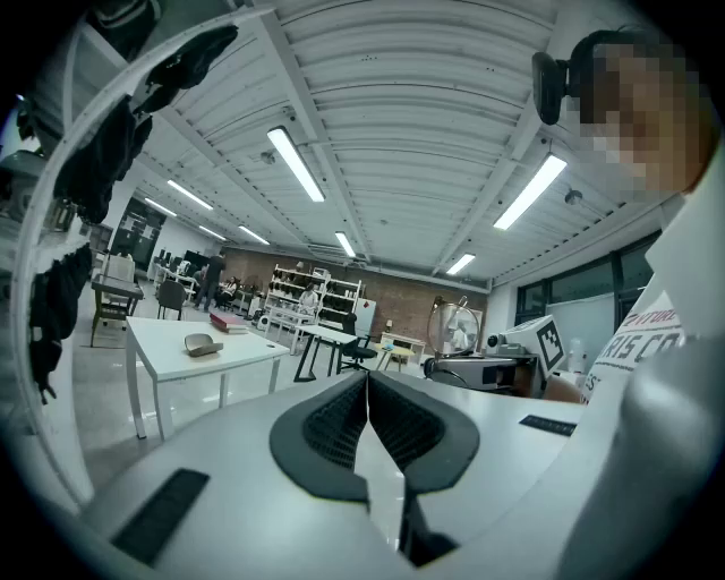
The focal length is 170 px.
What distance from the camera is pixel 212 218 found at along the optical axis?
378.4 centimetres

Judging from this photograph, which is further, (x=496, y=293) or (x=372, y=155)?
(x=496, y=293)

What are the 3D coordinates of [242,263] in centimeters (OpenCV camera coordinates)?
(-377.0, -77.3, 464.2)

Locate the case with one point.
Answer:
[204,344]

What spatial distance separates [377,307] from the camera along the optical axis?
15.077 ft

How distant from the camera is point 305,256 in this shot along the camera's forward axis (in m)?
4.823

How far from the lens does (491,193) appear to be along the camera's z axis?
149.1 centimetres

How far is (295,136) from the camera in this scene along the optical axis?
150.7 centimetres

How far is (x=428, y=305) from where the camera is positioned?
447.8 cm

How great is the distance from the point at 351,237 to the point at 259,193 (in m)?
2.293

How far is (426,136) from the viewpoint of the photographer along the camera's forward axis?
1.283 m

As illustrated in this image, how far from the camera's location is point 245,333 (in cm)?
101.4

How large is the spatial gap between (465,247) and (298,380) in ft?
12.442

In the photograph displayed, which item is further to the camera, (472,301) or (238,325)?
(472,301)

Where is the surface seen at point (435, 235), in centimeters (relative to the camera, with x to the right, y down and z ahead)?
(141.5, -104.5, 311.6)

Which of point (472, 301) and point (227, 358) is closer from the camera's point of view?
point (227, 358)

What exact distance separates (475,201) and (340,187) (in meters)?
1.861

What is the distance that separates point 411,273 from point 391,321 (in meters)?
1.423
